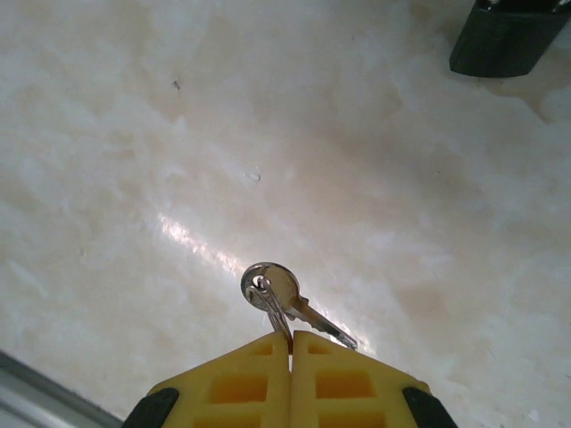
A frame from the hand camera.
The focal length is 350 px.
**Give the depth of the padlock near <507, 37> relative to the camera.
A: 3 centimeters B: 13 centimeters C: 6 centimeters**
B: 13 centimeters

**What's the depth of the point at <528, 228> in this frame?
A: 17 centimeters B: 9 centimeters C: 5 centimeters D: 31 centimeters**
A: 17 centimeters

**I want to know how far the point at <92, 133> is from the camera.
A: 18 centimeters B: 10 centimeters C: 49 centimeters D: 29 centimeters**
A: 18 centimeters

